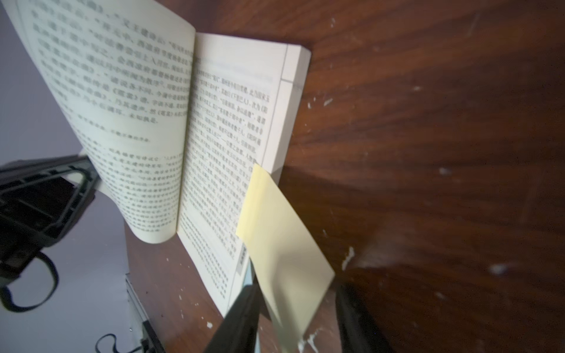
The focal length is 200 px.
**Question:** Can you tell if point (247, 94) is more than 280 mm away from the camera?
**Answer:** No.

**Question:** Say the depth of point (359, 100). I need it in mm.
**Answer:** 85 mm.

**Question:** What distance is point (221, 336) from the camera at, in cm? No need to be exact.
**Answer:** 6 cm.

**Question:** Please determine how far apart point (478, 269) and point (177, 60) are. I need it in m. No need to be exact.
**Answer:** 0.18 m.

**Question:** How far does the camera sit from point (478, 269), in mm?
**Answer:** 64 mm.

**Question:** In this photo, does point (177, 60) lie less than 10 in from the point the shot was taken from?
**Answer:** Yes.

